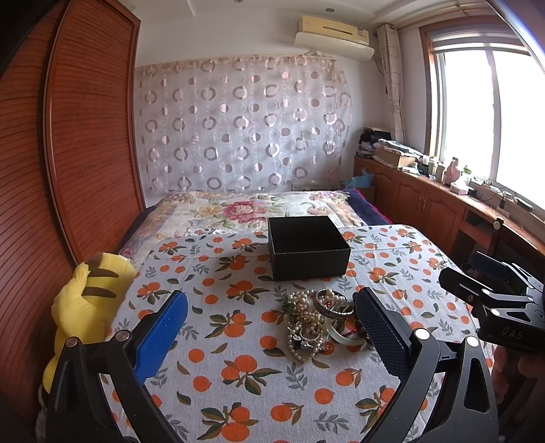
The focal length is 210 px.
Now find how far the spot at (177, 114) is from the orange-print cloth located at (238, 375). (Unit: cm) Digits only. 222.7
The orange-print cloth located at (238, 375) — depth (cm)? Digits only. 19.5
How far off is the spot at (288, 195) from the spot at (275, 343) (cm)? Digits only. 130.3
What is the depth value of the spot at (177, 114) (cm)? Digits only. 171.8
